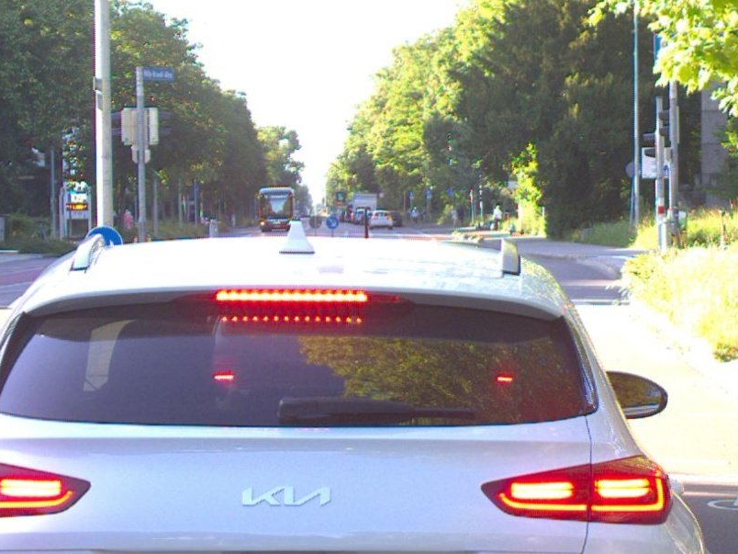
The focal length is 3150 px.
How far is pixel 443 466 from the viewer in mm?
6136

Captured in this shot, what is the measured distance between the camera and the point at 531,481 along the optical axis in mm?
6230

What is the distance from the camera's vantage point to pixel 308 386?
626 centimetres

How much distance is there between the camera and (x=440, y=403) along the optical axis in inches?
247

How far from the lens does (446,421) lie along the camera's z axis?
6.18 m

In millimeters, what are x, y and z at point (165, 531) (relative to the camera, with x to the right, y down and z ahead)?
(-394, 489, 6103)

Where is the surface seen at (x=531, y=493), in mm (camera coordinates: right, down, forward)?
(321, 427, 6228)

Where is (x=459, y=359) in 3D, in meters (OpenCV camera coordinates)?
(0.19, 0.17, 6.46)

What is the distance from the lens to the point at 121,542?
609 cm

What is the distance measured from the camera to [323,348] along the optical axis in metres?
6.41

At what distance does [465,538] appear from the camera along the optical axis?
20.1 feet

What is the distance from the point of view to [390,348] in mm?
6476
